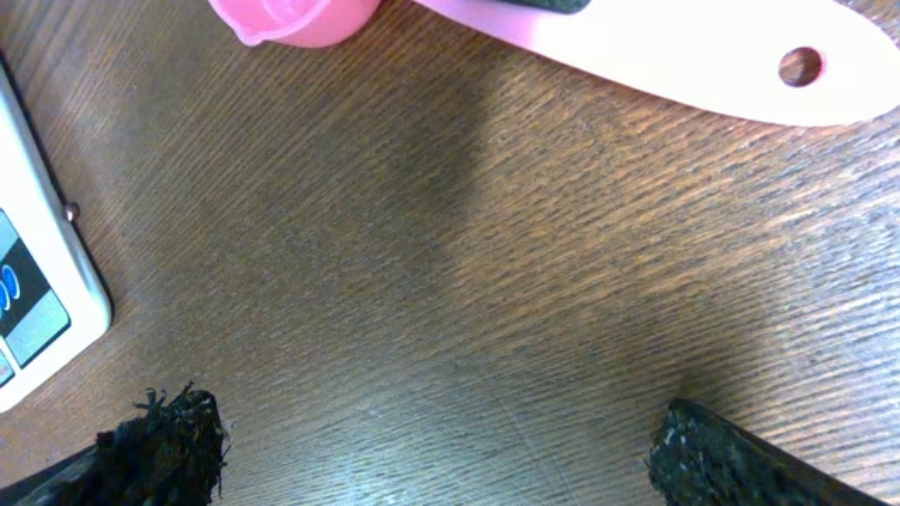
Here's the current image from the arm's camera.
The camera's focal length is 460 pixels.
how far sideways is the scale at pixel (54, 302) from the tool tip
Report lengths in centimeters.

To line the gripper up with the scale at pixel (54, 302), it needs to move 16.1 cm to the left.

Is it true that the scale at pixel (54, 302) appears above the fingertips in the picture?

Yes.

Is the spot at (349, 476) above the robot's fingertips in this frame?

No.

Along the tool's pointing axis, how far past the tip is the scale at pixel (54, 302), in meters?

The approach-axis offset between the TCP and the scale at pixel (54, 302) is 0.086 m.

